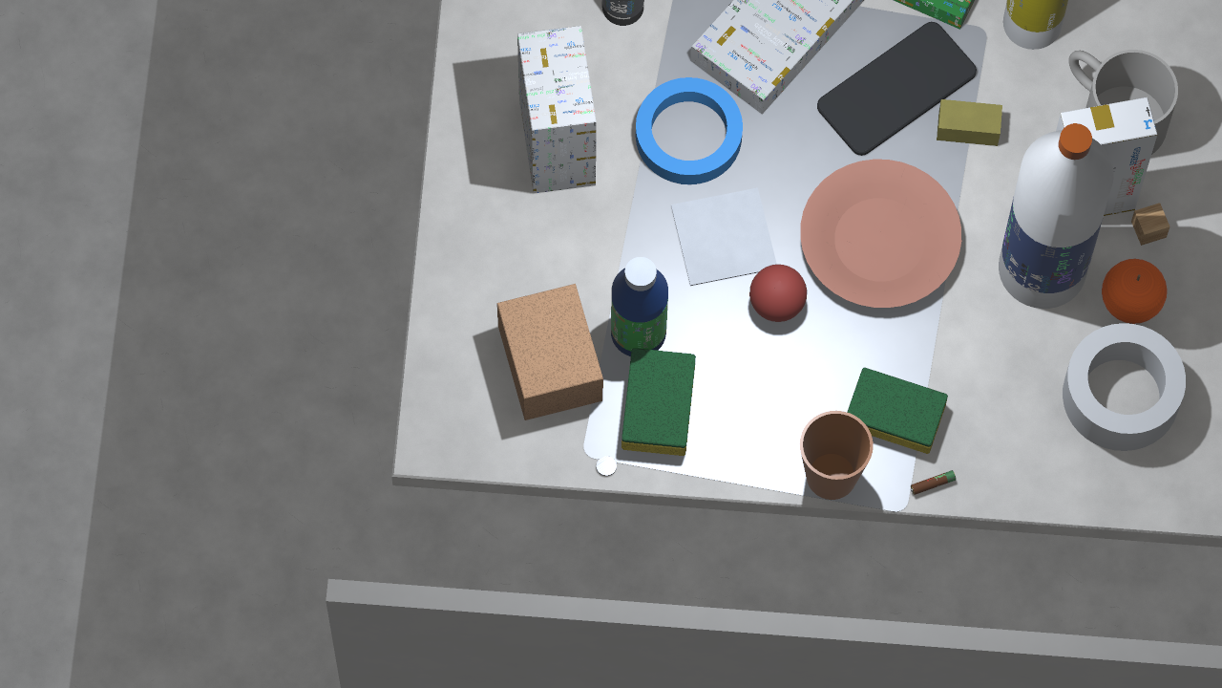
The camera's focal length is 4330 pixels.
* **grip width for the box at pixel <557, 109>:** 0.07 m
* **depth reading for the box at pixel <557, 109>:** 4.19 m
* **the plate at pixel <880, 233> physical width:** 0.16 m
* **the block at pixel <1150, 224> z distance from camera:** 4.29 m
